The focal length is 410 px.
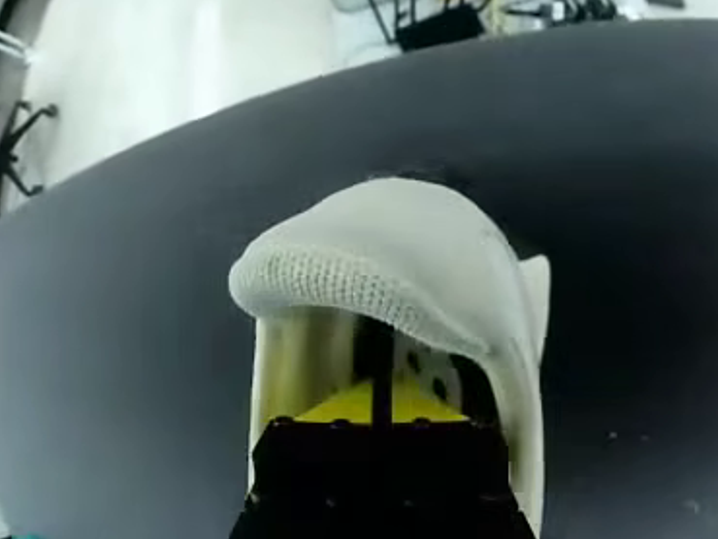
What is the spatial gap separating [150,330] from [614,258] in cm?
24.5

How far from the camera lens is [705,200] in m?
0.133

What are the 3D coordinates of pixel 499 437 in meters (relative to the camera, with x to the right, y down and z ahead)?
(0.033, 0.042, 0.090)

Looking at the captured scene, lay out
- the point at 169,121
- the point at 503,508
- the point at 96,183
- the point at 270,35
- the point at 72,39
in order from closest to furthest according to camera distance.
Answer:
the point at 503,508
the point at 96,183
the point at 270,35
the point at 169,121
the point at 72,39

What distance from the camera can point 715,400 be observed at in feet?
0.426

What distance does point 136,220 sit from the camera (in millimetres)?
226

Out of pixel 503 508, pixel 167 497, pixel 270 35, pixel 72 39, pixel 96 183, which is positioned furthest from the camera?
pixel 72 39

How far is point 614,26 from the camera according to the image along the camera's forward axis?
14.6 cm

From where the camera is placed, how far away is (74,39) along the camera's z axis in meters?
1.438

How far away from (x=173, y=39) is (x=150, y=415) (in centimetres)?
144.0

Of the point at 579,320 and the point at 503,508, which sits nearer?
the point at 503,508

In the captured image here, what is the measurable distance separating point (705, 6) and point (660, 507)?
51.51 inches

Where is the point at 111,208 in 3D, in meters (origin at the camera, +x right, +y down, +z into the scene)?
(-0.165, -0.036, 0.235)

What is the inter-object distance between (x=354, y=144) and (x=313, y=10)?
1.101 m

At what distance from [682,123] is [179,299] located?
10.71 inches

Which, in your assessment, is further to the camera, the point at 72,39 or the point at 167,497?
the point at 72,39

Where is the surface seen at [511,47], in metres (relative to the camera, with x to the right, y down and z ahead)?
(0.071, -0.103, 0.162)

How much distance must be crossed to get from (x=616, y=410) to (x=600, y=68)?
0.511ft

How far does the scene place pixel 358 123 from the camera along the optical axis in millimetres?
183

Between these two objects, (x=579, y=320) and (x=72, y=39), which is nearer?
(x=579, y=320)

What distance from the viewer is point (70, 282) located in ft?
0.817

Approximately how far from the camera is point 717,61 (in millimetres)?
126

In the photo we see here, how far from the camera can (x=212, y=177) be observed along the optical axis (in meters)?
0.208
